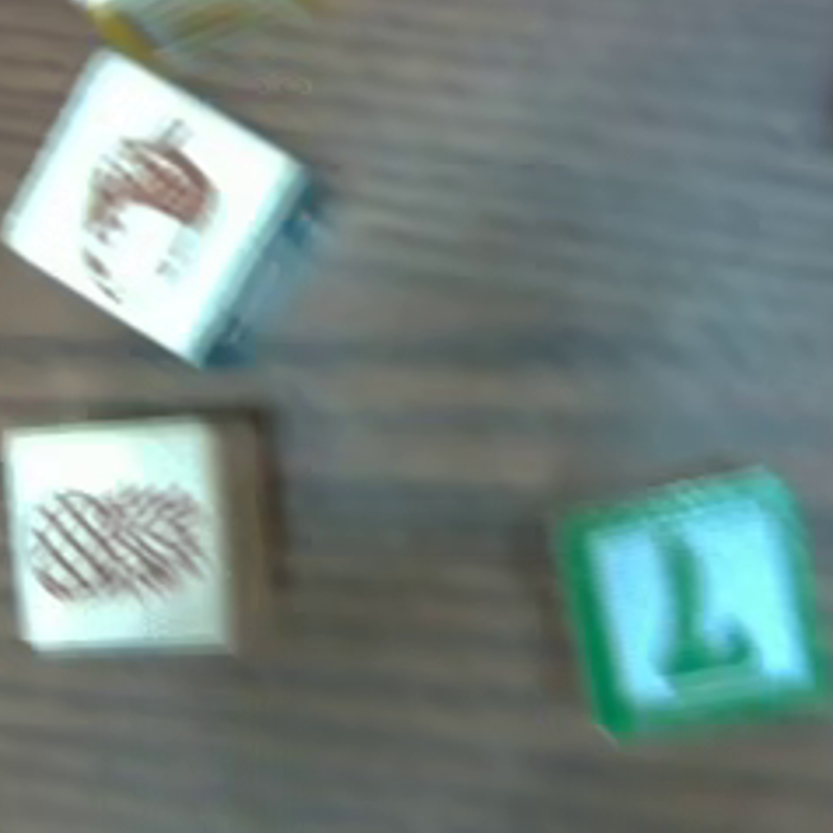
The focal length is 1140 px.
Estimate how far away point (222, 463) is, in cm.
15.6
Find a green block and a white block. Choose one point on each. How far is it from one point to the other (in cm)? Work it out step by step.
Green block: pixel (687, 586), depth ≈ 14.1 cm
White block: pixel (138, 516), depth ≈ 15.4 cm
Gap across the image ≈ 7.1 cm
Depth gap = 15.4 − 14.1 = 1.3 cm
Straight-line distance = √(gap across the image² + depth gap²) = √(7.1² + 1.3²) = 7.2 cm
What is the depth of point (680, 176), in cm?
16.5
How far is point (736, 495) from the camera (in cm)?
13.9
